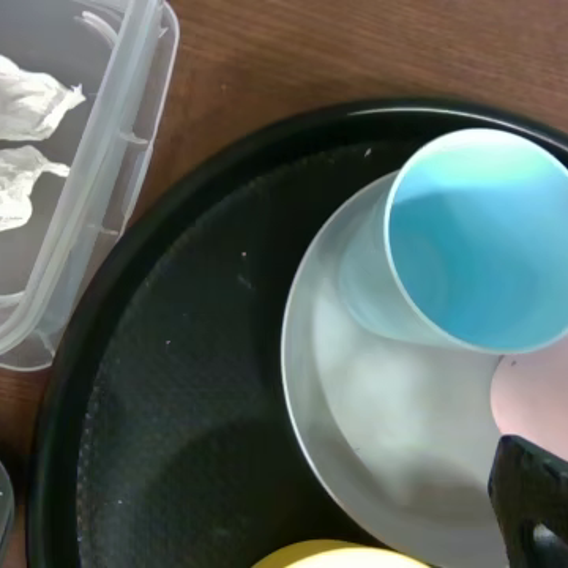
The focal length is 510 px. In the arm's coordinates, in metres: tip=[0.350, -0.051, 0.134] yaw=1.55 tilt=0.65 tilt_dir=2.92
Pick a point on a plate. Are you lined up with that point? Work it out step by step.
Plate: pixel (384, 395)
Where the gripper would land if lowered vertically: (199, 415)
Error right in the image ≈ 0.088 m
Error up in the image ≈ 0.009 m
Image right, in the arm's axes = (cos(yaw), sin(yaw)) = (cos(1.55), sin(1.55)) = (0.021, 1.000)
Image up, in the arm's axes = (-sin(yaw), cos(yaw)) = (-1.000, 0.021)
Move = error right · image right + error up · image up = 0.088 · (0.021, 1.000) + 0.009 · (-1.000, 0.021) = (-0.007, 0.088) m
Goal = tip + move = (0.350, -0.051) + (-0.007, 0.088) = (0.343, 0.037) m
Distance to move = √((-0.007)² + 0.088²) = 0.088 m
Lined up (within 0.02 m)? 0.088 ≥ 0.02, so no
